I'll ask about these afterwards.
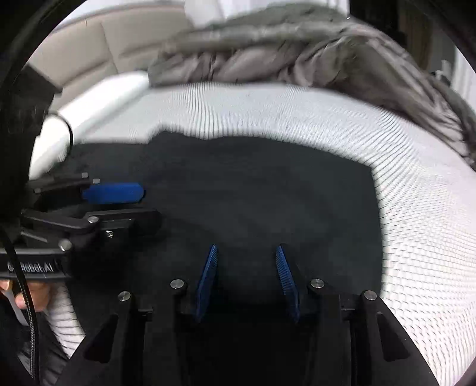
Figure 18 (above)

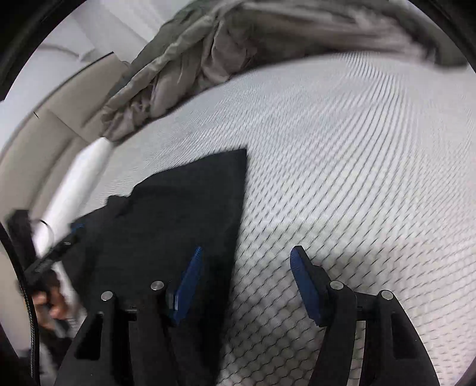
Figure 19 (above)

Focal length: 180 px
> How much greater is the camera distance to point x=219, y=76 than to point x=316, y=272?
Around 41.7 cm, I think.
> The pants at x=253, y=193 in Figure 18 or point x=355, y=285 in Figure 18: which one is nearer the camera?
That's point x=355, y=285 in Figure 18.
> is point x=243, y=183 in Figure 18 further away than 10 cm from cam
yes
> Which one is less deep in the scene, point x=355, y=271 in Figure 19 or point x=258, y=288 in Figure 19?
Should be point x=355, y=271 in Figure 19.
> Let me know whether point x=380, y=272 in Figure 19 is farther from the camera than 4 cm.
yes
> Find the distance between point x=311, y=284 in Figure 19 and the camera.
7.3 cm from the camera.
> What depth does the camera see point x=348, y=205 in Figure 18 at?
Its depth is about 14.4 cm.
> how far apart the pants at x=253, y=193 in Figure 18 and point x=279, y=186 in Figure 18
I'd say 2.4 cm.
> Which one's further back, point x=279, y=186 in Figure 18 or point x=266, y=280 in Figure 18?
That would be point x=279, y=186 in Figure 18.
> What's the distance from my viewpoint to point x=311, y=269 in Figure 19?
Estimated at 8.5 cm.
